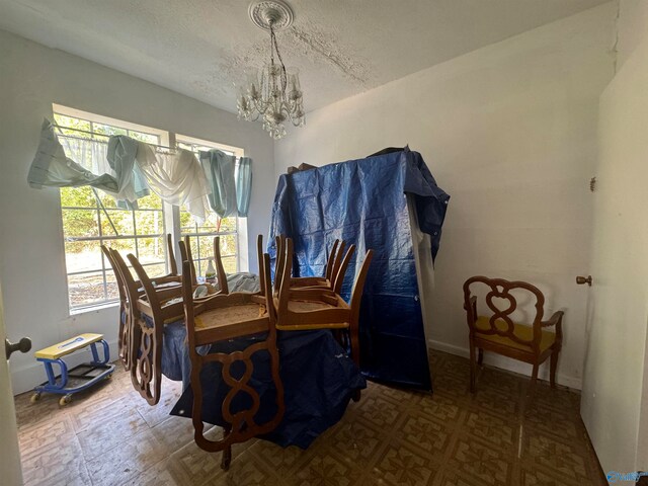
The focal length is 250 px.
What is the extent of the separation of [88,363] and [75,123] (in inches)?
87.1

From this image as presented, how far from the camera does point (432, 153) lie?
2496 mm

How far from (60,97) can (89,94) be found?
22cm

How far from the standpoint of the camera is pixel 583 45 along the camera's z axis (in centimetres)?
181

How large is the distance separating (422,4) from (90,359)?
3.99m

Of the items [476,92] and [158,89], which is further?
[158,89]

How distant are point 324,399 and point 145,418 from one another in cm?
128

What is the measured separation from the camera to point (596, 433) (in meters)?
1.36

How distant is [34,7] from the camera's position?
1745 mm

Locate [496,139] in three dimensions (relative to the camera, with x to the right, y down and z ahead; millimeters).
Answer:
(1476, -887, 2160)

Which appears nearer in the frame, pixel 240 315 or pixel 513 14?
pixel 240 315

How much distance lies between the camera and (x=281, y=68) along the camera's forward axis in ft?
6.31

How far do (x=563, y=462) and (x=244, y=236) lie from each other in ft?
11.8

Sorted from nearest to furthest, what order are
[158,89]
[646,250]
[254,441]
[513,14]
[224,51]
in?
1. [646,250]
2. [254,441]
3. [513,14]
4. [224,51]
5. [158,89]

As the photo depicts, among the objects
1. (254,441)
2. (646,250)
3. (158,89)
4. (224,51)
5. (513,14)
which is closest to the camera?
(646,250)

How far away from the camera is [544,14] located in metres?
1.84

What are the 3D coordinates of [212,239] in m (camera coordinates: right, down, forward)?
(-1.51, -0.05, 3.42)

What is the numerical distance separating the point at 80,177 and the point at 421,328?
3015 mm

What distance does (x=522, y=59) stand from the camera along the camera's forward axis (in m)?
2.03

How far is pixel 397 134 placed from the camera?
272cm

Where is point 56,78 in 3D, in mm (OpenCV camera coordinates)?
(-2273, -1396, 2145)

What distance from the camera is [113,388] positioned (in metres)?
2.03
